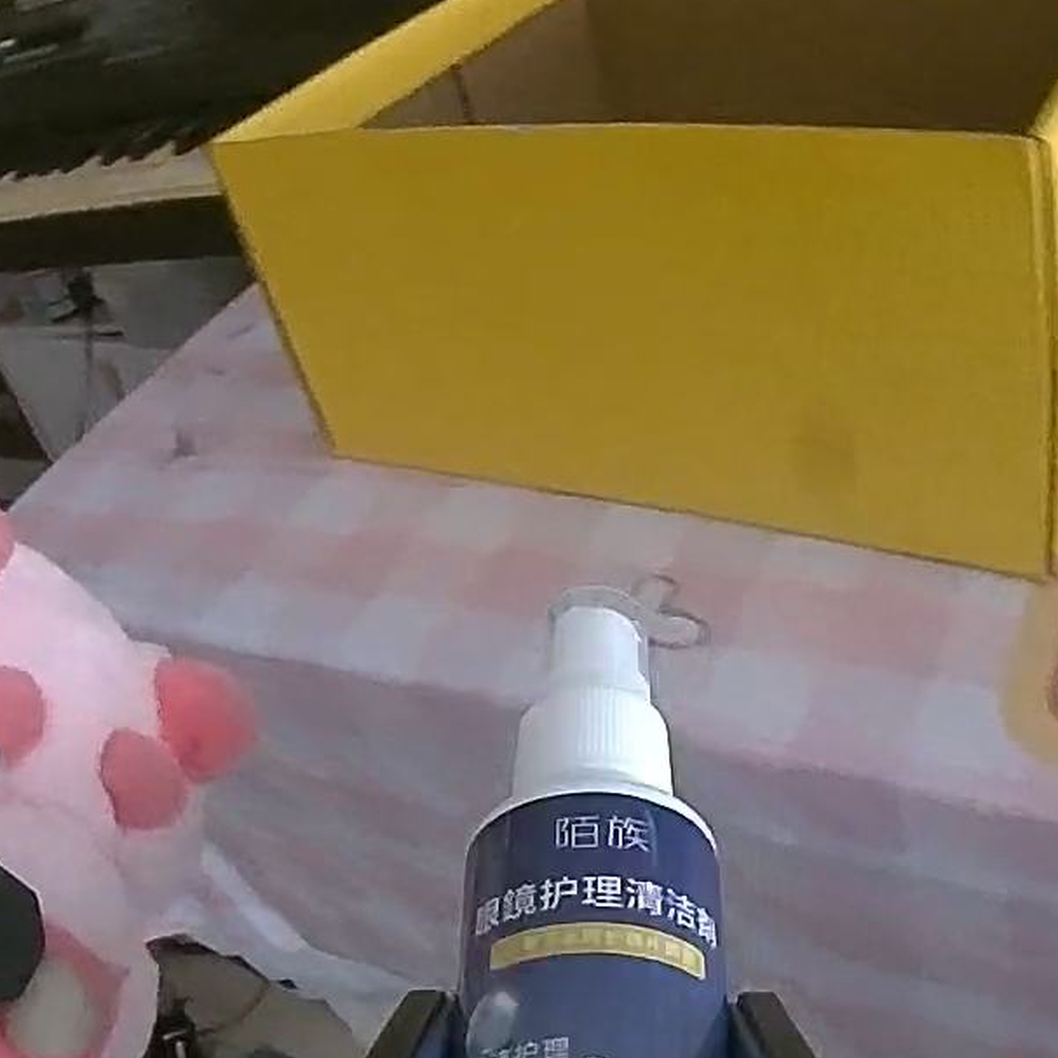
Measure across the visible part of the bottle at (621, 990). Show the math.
Actual size ~ 2.8 cm
Endpoints: (459, 990), (729, 990)
Size in pixels = 729 - 459 = 270 px
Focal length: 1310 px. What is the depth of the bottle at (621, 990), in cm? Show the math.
Depth = focal length * actual size / size in pixels = 1310 * 2.8 / 270 = 13.6 cm
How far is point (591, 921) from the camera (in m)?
0.132
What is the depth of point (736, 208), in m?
0.275
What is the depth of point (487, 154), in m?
0.298
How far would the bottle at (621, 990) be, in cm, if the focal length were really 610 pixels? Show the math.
Depth = focal length * actual size / size in pixels = 610 * 2.8 / 270 = 6.3 cm
